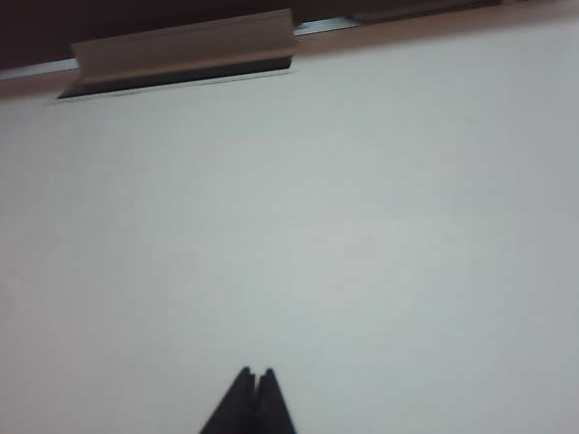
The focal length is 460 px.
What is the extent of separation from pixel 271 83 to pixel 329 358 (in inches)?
16.90

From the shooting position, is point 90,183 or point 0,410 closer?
point 0,410

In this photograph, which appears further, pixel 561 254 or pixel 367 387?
pixel 561 254

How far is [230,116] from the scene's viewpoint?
55.2 cm

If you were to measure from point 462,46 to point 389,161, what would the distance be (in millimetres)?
271

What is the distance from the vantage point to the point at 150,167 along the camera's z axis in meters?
0.490

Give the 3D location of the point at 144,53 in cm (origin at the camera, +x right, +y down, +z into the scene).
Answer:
(-23.5, -26.5, 74.6)

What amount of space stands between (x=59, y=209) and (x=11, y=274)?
8.8 cm

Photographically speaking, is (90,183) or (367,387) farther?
(90,183)

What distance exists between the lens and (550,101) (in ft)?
1.420

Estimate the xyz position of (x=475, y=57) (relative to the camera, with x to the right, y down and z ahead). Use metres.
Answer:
(0.224, -0.191, 0.543)

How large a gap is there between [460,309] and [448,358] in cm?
3.5

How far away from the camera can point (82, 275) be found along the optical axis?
369 millimetres

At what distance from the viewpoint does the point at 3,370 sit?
308 millimetres

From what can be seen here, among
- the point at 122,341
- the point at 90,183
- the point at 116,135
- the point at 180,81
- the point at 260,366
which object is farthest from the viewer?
the point at 180,81

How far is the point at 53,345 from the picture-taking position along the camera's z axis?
317 mm

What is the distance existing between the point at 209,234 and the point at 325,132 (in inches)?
6.89

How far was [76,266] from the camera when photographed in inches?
14.97

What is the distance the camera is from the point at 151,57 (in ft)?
2.456

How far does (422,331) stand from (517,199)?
0.141 meters

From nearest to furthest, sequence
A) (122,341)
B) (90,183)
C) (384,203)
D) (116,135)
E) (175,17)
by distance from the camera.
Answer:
(122,341), (384,203), (90,183), (116,135), (175,17)

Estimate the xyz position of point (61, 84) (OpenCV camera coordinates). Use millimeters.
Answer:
(-381, -222, 777)

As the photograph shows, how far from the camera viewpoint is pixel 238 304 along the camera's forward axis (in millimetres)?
311
